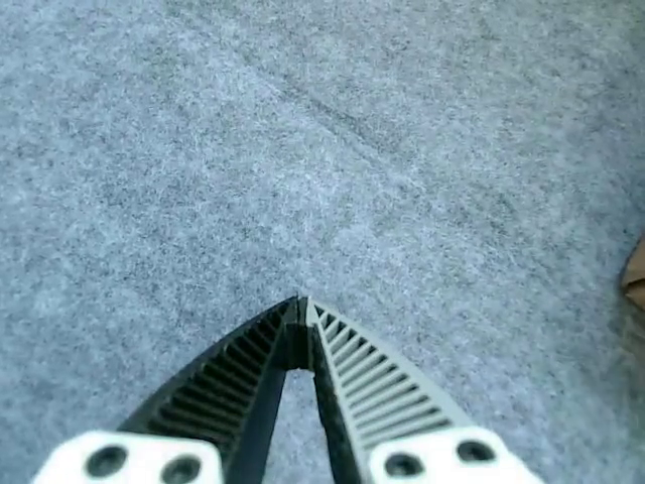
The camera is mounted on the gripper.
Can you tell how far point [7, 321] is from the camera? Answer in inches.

5.3

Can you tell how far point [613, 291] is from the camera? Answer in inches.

6.6

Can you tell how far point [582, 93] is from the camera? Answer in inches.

7.7

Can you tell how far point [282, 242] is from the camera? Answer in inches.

6.0

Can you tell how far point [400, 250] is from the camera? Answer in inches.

6.2

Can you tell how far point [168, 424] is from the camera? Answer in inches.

3.2

